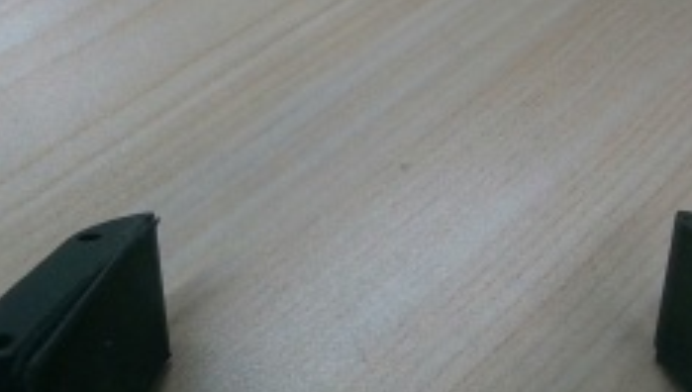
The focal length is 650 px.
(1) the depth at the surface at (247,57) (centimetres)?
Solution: 13.6 cm
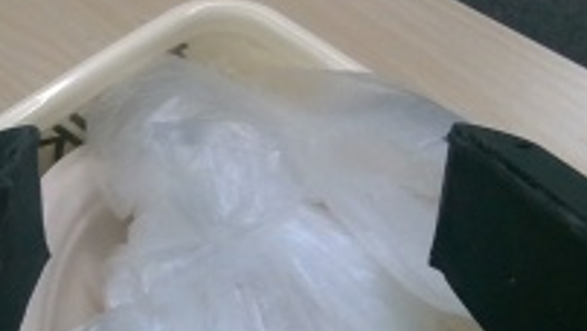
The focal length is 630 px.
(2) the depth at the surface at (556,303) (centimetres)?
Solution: 8.1 cm
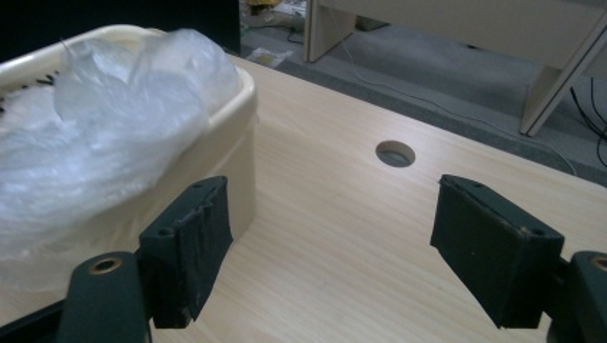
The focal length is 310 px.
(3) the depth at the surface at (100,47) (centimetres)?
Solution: 20.6 cm
